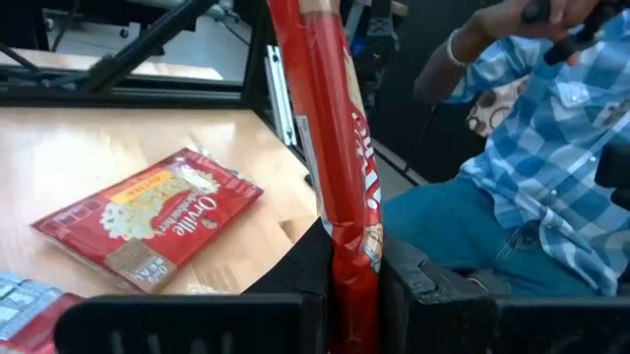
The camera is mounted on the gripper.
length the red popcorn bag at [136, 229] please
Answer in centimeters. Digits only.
16
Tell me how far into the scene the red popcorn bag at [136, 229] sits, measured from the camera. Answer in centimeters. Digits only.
24
